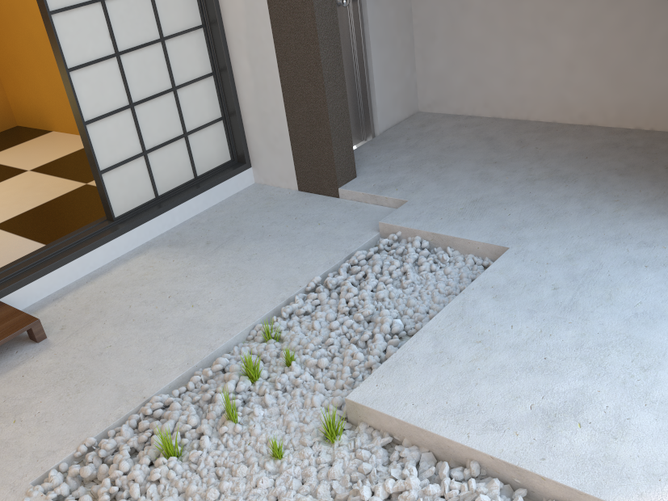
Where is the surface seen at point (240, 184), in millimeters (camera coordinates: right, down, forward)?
(-573, -399, 4394)

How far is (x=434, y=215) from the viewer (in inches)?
141

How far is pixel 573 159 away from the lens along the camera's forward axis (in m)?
3.97

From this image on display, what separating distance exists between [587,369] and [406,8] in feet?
10.3

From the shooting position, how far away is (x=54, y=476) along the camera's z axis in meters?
2.28

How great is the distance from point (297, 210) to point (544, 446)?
7.40ft

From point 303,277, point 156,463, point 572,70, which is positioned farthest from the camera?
point 572,70

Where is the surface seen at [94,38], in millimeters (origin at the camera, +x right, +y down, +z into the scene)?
(-1181, -1038, 3582)

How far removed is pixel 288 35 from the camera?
3.82 metres

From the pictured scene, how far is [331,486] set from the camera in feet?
7.04

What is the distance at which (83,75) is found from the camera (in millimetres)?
3567

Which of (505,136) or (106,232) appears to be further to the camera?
(505,136)

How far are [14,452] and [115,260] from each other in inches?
57.9

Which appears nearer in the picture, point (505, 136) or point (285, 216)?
point (285, 216)

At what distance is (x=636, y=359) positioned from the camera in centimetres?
237

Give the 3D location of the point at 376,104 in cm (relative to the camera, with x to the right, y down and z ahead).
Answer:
(27, -93, 472)

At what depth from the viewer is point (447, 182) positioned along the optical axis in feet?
12.9

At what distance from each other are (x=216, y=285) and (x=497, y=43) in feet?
7.97

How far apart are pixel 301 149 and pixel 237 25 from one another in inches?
29.2

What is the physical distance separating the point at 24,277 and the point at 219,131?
4.90 feet

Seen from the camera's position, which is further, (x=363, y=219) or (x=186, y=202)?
(x=186, y=202)

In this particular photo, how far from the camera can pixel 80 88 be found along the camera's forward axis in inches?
140

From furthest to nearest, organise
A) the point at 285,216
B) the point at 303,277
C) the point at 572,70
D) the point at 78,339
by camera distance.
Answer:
1. the point at 572,70
2. the point at 285,216
3. the point at 303,277
4. the point at 78,339
